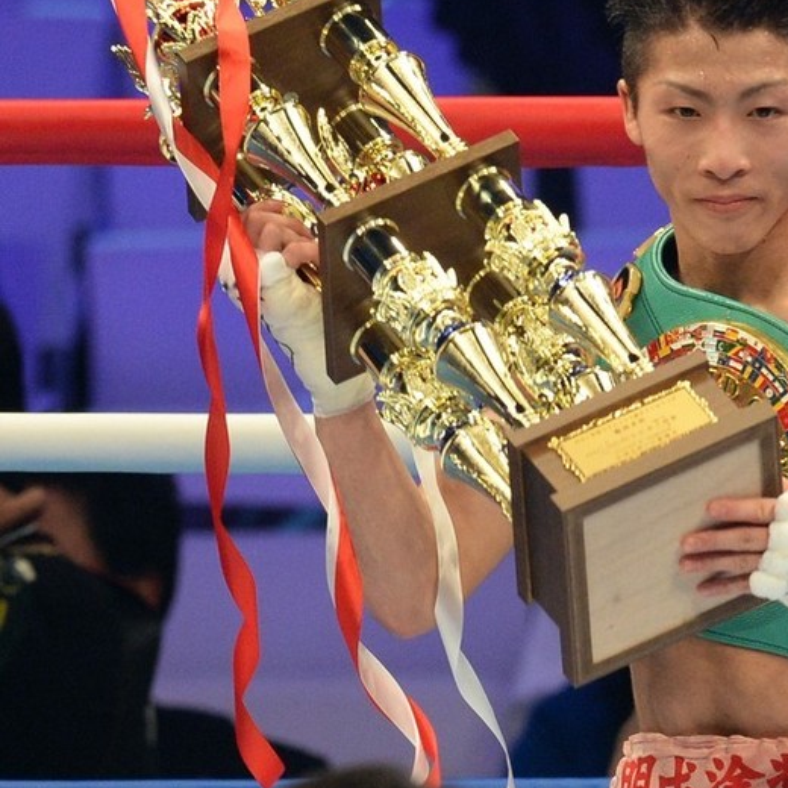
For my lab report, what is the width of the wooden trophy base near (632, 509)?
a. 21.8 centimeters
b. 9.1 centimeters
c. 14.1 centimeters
a. 21.8 centimeters
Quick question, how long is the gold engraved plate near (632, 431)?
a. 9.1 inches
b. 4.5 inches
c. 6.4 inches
b. 4.5 inches
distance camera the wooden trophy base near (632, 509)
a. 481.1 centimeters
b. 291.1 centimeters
b. 291.1 centimeters
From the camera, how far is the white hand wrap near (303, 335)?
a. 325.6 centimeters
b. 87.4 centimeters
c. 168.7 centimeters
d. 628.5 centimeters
a. 325.6 centimeters
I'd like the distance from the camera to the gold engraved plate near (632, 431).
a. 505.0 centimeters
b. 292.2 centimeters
b. 292.2 centimeters
